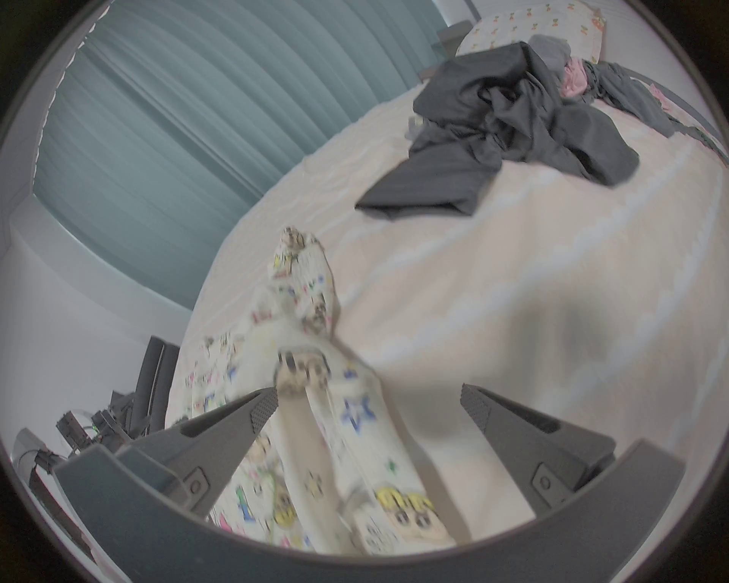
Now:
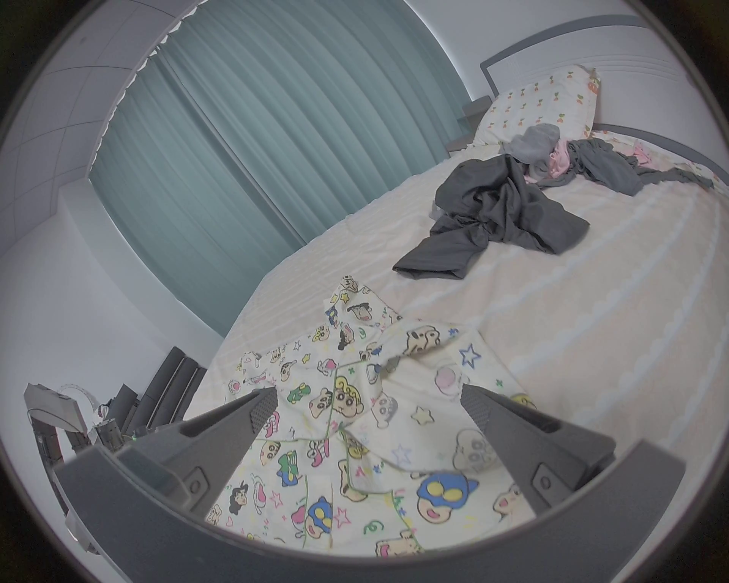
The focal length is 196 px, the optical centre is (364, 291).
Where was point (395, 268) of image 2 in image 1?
[360, 206]
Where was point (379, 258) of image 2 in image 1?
[339, 197]
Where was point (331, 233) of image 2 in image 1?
[288, 179]
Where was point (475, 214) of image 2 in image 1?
[478, 120]
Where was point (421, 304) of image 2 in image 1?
[405, 262]
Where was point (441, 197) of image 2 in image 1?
[424, 101]
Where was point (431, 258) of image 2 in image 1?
[416, 184]
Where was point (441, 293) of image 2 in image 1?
[437, 240]
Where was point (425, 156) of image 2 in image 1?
[396, 84]
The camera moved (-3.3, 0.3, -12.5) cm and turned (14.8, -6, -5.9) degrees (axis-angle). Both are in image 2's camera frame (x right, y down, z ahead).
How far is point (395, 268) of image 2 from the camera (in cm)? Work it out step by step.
In image 1: (360, 206)
Lens distortion: small
Without the rotation = (360, 206) rotated by (-14.8, 6, 5.9) degrees = (386, 262)
Disparity in x = 386 - 395 = -9 px, too small to triangulate
Estimated depth ≈ 36.7 cm
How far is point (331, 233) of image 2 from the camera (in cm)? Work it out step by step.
In image 1: (288, 179)
Lens distortion: too large to triangulate
Estimated depth ≈ 106.4 cm
